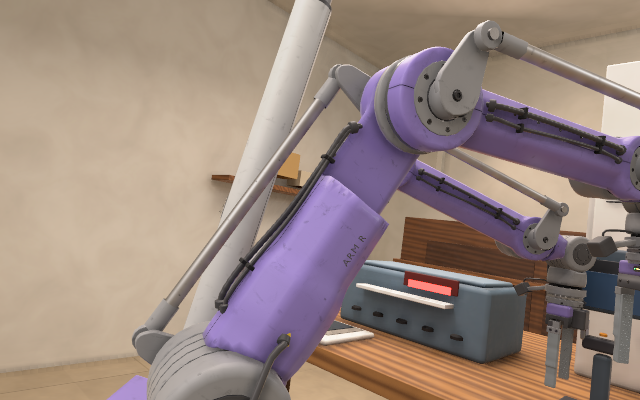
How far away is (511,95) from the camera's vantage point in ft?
13.082

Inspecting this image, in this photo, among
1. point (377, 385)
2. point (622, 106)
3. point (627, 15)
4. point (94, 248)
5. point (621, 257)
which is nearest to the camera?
point (621, 257)

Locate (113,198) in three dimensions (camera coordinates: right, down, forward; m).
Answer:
(-1.401, -0.010, 2.843)

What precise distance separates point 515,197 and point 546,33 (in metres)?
1.440

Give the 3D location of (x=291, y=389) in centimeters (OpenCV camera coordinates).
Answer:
(-18.9, 125.5, 277.4)

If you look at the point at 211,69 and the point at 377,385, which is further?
the point at 211,69

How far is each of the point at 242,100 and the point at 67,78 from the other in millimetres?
1310

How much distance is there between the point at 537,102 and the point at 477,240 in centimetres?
159.1

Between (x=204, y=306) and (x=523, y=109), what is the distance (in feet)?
1.413

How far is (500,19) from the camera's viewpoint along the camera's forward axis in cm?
349.3

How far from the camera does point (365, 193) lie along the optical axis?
42.7 cm

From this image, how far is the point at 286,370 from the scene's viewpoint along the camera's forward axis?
0.348 meters

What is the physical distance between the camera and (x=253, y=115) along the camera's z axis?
11.913 ft

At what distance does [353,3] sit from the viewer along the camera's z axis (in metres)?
3.548

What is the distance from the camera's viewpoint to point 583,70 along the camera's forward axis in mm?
417

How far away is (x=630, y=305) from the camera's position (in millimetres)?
618

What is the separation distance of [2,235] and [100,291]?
26.45 inches

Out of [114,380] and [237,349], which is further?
[114,380]

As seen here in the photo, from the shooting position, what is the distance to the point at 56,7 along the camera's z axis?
255.5 cm

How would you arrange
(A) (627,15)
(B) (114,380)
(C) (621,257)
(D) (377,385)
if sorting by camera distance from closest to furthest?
(C) (621,257)
(D) (377,385)
(B) (114,380)
(A) (627,15)

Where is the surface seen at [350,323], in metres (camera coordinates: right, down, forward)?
(0.103, 0.419, 1.421)

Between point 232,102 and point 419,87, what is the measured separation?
10.748ft

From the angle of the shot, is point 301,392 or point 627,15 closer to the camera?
point 301,392
